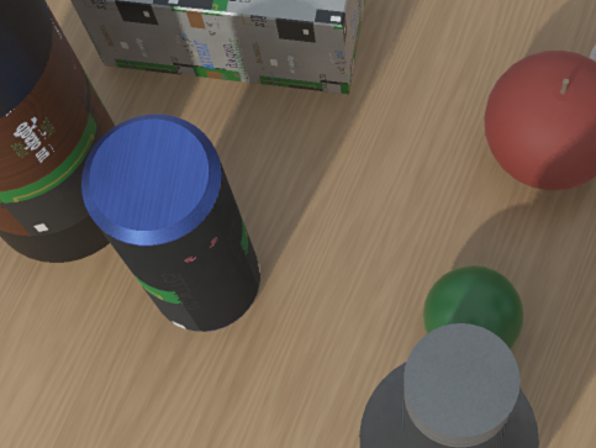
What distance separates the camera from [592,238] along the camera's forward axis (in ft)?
1.80

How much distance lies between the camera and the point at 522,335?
537mm

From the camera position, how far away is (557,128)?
510mm

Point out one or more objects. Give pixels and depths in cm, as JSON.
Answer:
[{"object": "box", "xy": [226, 15], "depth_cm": 53.1}, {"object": "can", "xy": [173, 220], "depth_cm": 42.7}, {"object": "ball", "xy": [475, 302], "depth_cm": 49.8}]

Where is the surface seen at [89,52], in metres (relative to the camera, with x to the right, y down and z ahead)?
(-0.108, -0.089, 0.608)

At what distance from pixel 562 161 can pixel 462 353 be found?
0.766 ft

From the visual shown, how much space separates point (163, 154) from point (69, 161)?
0.07 metres

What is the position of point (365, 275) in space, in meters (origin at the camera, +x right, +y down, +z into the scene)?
(0.032, 0.025, 0.553)

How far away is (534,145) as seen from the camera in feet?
1.69

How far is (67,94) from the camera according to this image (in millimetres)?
460

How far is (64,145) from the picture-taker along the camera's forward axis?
0.47 meters

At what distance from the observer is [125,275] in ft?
1.85

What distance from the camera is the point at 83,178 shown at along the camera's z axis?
43.9 centimetres

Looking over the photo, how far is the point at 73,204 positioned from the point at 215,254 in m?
0.09
